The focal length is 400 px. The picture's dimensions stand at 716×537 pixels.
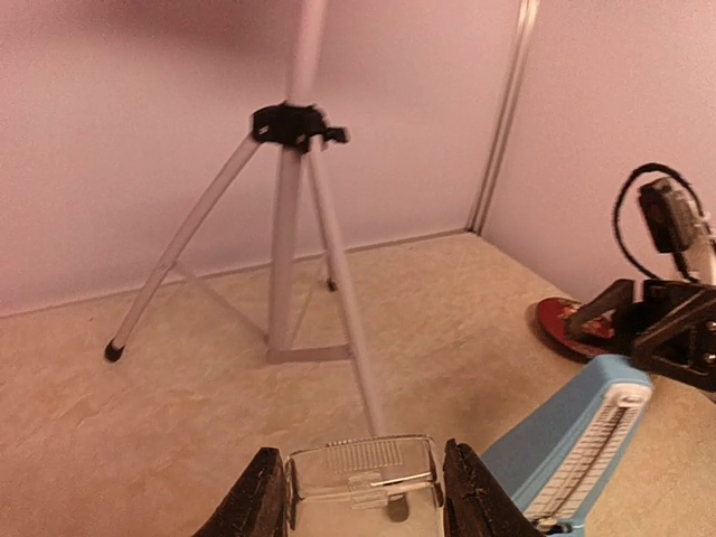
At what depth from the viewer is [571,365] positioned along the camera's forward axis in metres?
0.491

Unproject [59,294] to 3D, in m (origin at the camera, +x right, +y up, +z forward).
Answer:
(-0.409, -0.035, 0.433)

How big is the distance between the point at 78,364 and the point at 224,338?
0.578 feet

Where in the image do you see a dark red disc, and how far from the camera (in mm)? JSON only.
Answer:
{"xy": [565, 327], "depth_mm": 284}

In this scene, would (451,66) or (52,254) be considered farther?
(451,66)

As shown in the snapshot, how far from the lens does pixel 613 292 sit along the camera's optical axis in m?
0.275

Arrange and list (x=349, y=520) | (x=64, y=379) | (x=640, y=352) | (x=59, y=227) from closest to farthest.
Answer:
1. (x=349, y=520)
2. (x=640, y=352)
3. (x=64, y=379)
4. (x=59, y=227)

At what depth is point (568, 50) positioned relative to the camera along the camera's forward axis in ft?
2.090

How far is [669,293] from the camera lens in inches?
9.59

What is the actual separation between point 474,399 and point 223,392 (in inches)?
10.76

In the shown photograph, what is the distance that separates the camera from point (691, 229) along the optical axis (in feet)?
0.690

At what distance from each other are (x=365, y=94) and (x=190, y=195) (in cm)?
30.0

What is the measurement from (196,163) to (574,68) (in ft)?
2.342

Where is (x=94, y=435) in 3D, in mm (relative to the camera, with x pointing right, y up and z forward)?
(-245, -154, 287)

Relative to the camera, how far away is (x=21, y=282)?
40.6cm

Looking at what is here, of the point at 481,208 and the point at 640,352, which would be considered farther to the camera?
the point at 481,208

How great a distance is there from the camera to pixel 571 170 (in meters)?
0.704

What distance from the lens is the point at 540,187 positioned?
774mm

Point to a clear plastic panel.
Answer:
(360,476)
